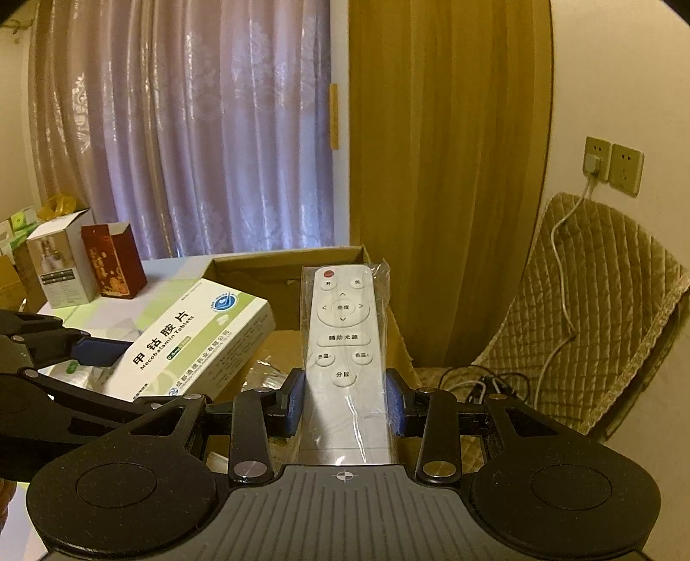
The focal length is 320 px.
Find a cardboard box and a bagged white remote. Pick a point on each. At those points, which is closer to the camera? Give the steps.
Cardboard box: pixel (68, 266), depth ≈ 49.8 cm
Bagged white remote: pixel (343, 417), depth ≈ 12.7 cm
Comparison: 12.7 < 49.8
Closer to the camera: bagged white remote
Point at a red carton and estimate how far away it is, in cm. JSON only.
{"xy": [111, 248], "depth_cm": 50.4}
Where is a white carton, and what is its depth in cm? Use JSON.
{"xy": [197, 345], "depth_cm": 18.0}
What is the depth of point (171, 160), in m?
1.30
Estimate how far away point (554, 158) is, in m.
0.62
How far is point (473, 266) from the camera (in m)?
0.81
